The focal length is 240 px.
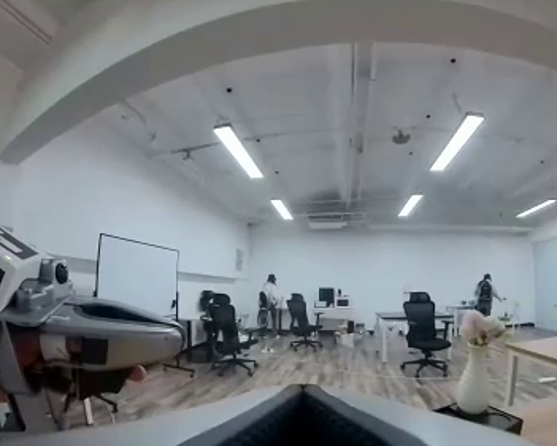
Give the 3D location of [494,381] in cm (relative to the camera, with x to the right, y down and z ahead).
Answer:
(264.3, 186.2, 185.2)

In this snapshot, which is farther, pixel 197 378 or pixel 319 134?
pixel 319 134

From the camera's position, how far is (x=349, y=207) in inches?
230.91

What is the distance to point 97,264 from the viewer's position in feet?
7.135

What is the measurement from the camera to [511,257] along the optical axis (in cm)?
452.6

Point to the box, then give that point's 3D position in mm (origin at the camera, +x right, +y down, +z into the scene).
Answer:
(478,416), at (547, 515, 393)

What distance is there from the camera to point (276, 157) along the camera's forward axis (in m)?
4.231

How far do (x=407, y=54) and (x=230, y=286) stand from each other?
5.507m

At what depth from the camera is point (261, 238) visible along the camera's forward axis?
21.450 feet

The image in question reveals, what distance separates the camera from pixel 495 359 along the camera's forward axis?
2.552 metres

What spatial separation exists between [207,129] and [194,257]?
235.0 cm

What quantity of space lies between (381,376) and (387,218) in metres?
3.934

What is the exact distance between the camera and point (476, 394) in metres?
0.429

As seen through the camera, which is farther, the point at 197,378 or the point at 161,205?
the point at 161,205

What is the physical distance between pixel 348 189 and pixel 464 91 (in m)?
2.915

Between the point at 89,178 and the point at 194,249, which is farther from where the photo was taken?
the point at 194,249

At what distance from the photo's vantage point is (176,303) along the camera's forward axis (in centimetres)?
314.6

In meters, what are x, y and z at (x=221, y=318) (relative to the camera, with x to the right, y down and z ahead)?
(-0.781, 1.245, 3.010)
